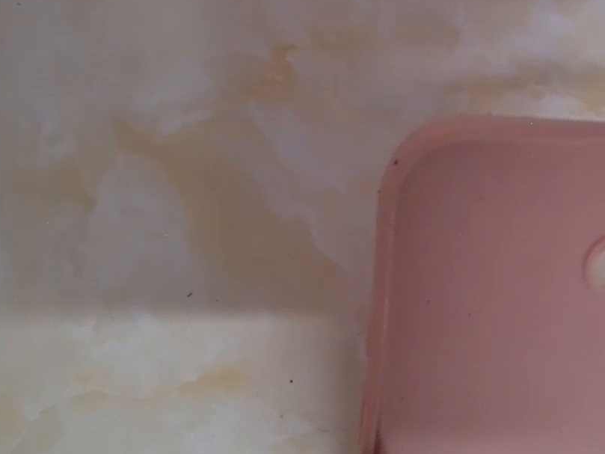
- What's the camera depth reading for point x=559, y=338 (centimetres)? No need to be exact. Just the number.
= 9
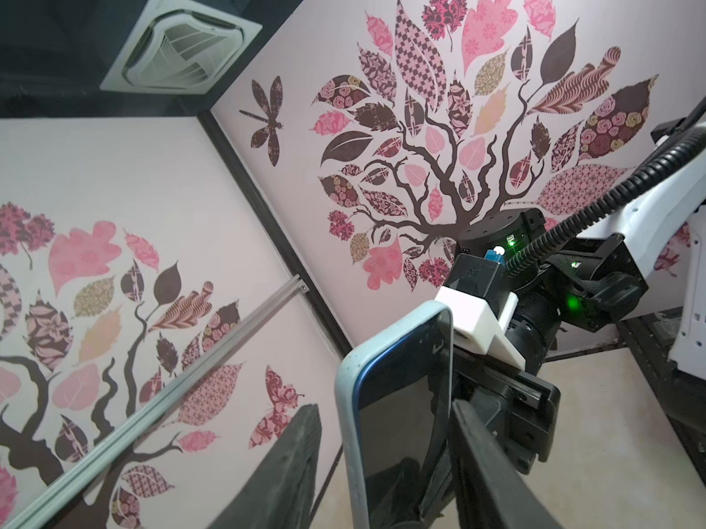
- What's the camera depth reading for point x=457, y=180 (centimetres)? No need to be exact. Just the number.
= 66
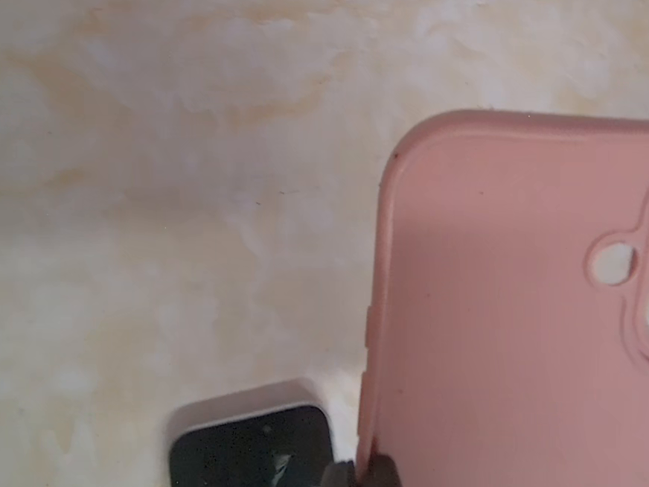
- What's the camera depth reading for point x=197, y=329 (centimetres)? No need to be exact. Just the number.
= 24
